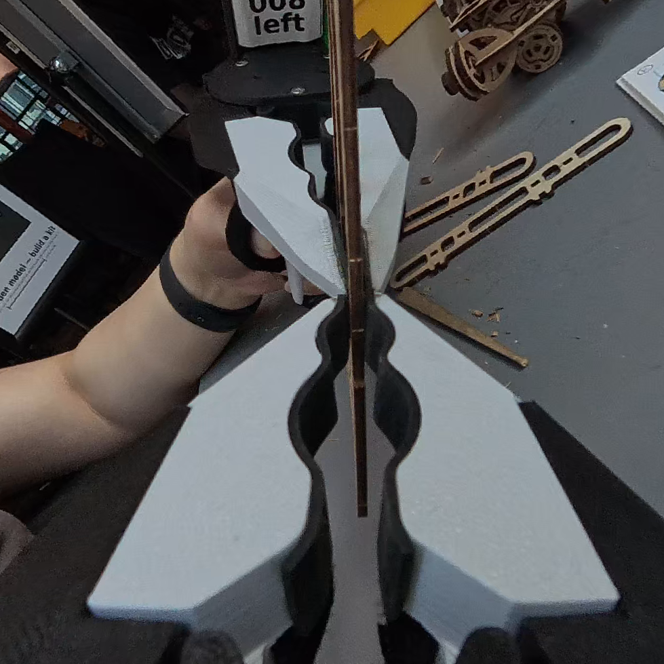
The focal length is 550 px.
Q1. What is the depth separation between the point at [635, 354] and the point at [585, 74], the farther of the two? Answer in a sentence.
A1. How much farther the point at [585, 74] is than the point at [635, 354] from the camera: 115 mm.

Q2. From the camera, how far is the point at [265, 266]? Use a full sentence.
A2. The camera's distance to the point at [265, 266] comes out to 251 mm.

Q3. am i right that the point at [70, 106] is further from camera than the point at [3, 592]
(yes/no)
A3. yes

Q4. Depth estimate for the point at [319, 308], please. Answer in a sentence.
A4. Looking through the camera, the point at [319, 308] is about 125 mm away.

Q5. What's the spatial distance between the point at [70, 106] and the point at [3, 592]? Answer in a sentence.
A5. distance from the point at [70, 106] to the point at [3, 592] is roughly 1117 mm

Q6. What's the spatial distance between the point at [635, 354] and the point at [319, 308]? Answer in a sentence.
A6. The direct distance between the point at [635, 354] and the point at [319, 308] works out to 107 mm.

